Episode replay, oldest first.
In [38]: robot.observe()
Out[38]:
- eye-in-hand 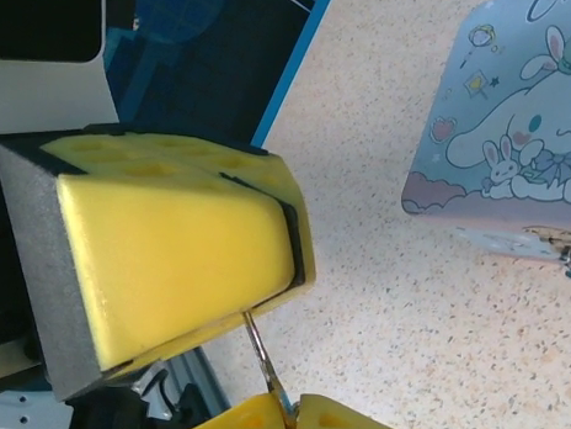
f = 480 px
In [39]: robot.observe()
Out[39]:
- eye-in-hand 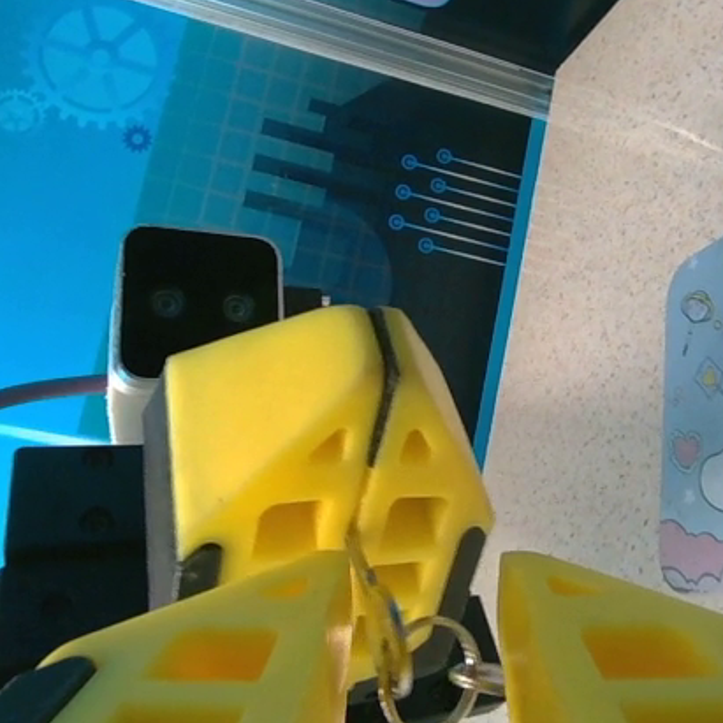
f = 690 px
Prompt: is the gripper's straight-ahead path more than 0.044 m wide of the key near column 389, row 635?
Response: no

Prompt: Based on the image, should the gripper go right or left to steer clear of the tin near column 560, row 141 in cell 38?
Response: left

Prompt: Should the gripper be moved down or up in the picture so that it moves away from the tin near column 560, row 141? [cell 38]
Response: down

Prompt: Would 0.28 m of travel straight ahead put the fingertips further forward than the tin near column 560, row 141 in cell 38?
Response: yes

